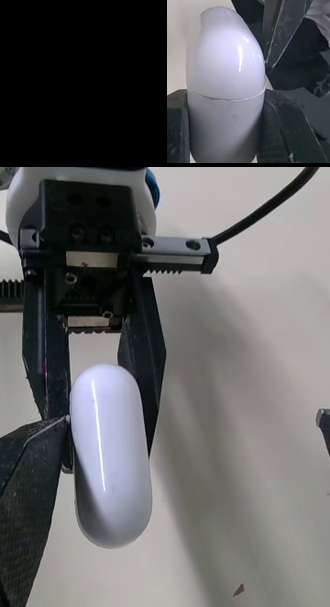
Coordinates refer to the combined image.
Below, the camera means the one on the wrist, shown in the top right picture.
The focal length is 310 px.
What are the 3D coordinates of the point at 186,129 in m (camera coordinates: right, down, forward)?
(-0.014, 0.011, 0.070)

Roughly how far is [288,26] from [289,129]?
0.04 m

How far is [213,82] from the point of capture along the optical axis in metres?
0.07

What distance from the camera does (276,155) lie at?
0.07 m

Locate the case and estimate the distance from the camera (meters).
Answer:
(225, 80), 0.072 meters

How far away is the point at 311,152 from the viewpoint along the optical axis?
0.07 metres

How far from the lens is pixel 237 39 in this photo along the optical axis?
0.07 m

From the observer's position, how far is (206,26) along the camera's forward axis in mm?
80

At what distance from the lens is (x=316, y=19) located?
1.04m

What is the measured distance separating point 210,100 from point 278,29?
35mm

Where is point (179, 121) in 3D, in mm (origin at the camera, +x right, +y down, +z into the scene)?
(-16, 9, 71)

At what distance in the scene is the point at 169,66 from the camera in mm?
265

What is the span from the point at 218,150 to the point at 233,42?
0.090 feet

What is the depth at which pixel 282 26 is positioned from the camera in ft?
0.32

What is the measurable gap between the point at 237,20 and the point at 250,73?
0.058 feet
